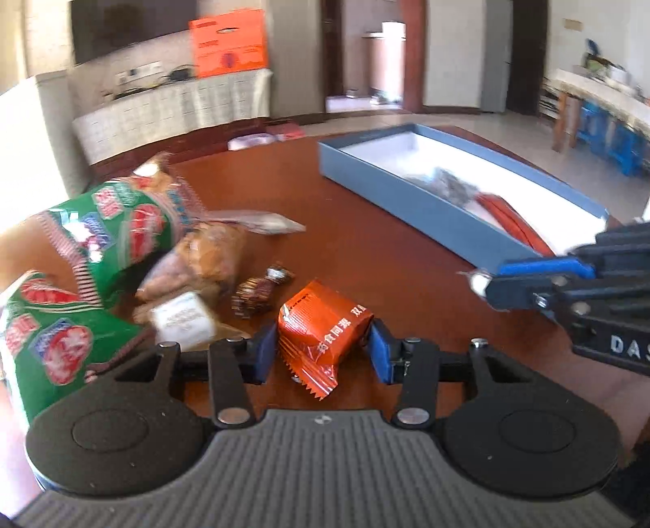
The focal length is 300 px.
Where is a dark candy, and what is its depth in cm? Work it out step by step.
Position in the image: (260, 291)
Edge pixels: (254, 278), (269, 305)
Span in the image = sqrt((269 - 254)**2 + (305 - 278)**2) = 31 px
True span ~ 2.0 cm
Distance = focal length * true span / span in the image = 300 * 2.0 / 31 = 19.4 cm
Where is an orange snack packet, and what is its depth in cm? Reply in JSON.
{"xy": [321, 337], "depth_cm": 12.7}
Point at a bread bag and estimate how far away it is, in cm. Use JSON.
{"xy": [211, 254], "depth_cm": 17.9}
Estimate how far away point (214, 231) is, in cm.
18.9
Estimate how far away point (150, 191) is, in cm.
20.3
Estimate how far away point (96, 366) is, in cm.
12.0
